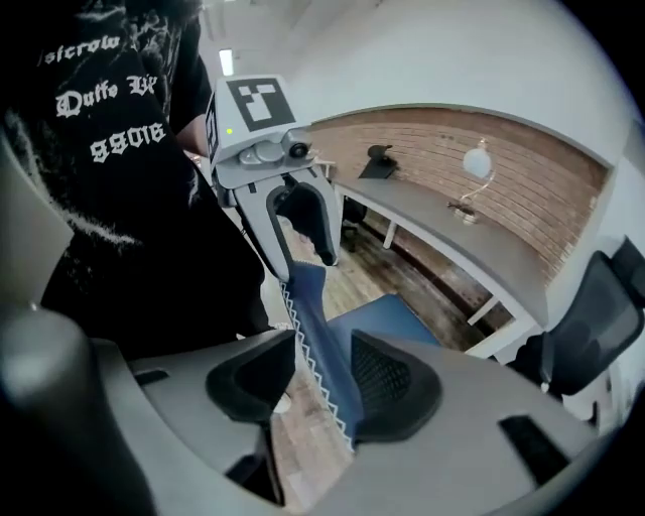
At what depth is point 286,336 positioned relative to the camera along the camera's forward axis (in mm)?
92

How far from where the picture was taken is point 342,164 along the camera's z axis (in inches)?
79.87

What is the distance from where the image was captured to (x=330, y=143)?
6.975ft

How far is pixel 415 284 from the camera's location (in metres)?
1.215

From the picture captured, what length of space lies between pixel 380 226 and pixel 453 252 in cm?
137.0

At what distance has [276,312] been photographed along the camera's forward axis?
0.982m

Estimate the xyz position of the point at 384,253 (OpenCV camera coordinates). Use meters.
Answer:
(0.670, -0.025, 1.547)

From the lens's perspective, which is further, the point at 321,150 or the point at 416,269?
the point at 321,150

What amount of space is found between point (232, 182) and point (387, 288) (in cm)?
128.0

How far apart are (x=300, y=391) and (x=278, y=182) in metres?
0.952

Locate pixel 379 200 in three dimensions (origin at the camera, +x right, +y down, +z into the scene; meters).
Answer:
(0.265, -0.256, 0.647)

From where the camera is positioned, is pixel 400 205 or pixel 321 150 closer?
pixel 400 205

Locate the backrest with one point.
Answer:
(317, 353)

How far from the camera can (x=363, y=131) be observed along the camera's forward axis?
1.455 meters

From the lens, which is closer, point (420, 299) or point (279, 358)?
point (279, 358)

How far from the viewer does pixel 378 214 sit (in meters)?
1.681

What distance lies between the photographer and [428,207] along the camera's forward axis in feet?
2.084

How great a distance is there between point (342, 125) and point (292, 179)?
7.741ft
